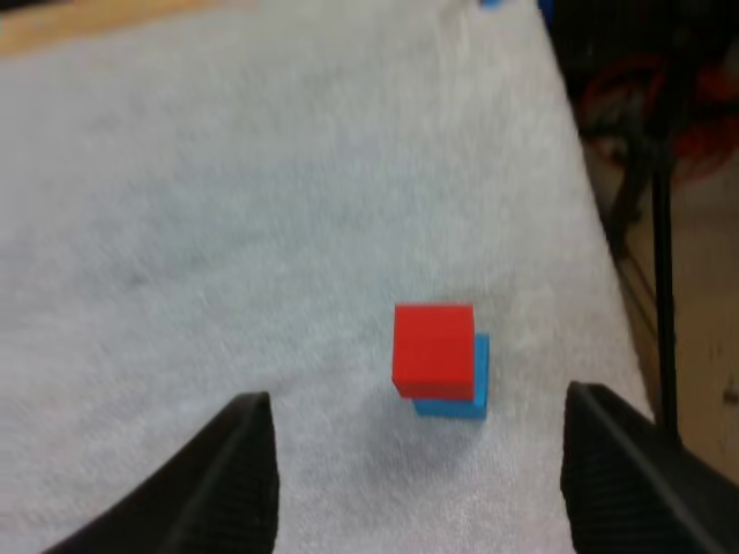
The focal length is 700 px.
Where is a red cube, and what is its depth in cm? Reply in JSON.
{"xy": [434, 335], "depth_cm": 34.4}
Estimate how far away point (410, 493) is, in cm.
39.7
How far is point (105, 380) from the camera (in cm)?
43.7
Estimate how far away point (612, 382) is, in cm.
40.4
